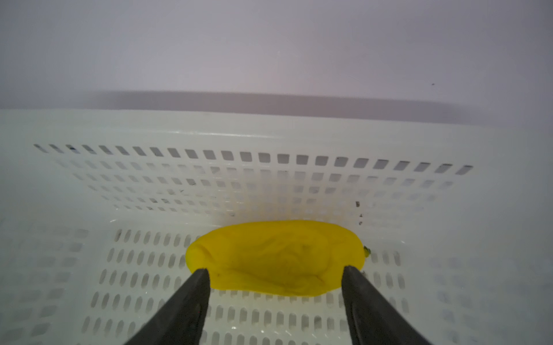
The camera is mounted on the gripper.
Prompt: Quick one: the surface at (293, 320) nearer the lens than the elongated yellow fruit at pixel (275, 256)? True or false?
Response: False

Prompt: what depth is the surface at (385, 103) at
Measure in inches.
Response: Approximately 5.9 in

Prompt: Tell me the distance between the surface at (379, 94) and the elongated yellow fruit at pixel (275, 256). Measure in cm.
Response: Approximately 13.0 cm

